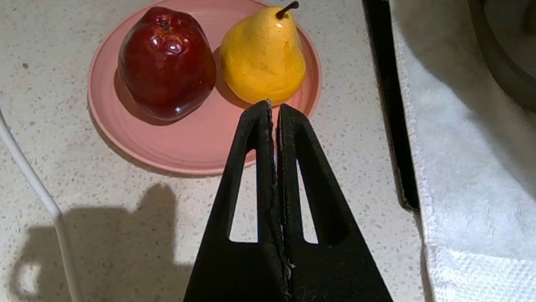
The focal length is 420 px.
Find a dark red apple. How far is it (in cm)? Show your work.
Location: (166, 66)
Edge pixels: (140, 18), (194, 108)
Apparent span = √((194 - 140)² + (108 - 18)²) = 105 px
Actual span ≈ 7.3 cm
Distance = focal length × actual span / apparent span = 420 × 7.3 / 105 = 29.2 cm
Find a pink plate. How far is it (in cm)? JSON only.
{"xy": [183, 147], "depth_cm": 32.0}
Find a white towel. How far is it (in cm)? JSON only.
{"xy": [526, 181], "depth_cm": 31.3}
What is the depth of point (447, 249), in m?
0.287
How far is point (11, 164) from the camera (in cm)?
31.4
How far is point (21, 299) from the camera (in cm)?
26.4
